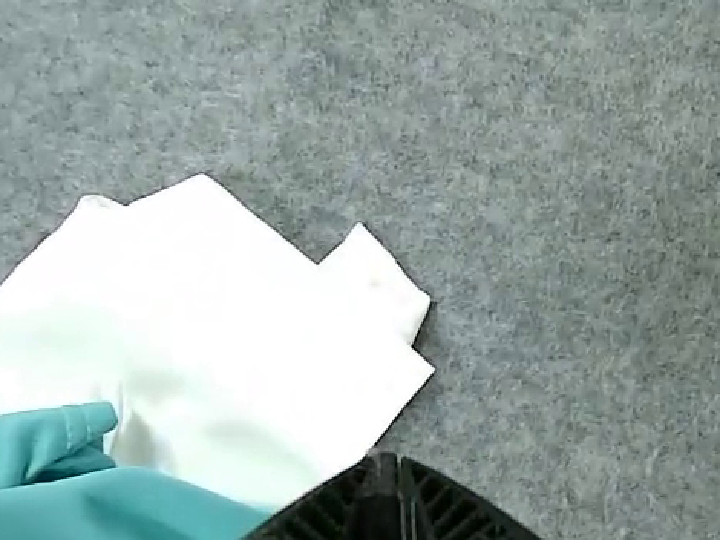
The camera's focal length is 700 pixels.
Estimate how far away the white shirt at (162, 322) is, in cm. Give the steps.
Real size ≈ 14.1 cm
Edges: (5, 279), (416, 391)
Size in pixels = √((416 - 5)² + (391 - 279)²) = 426 px
Depth = focal length × real size / size in pixels = 700 × 14.1 / 426 = 23.2 cm
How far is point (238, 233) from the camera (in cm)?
23.3
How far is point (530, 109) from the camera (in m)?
0.245
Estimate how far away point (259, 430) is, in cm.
23.2
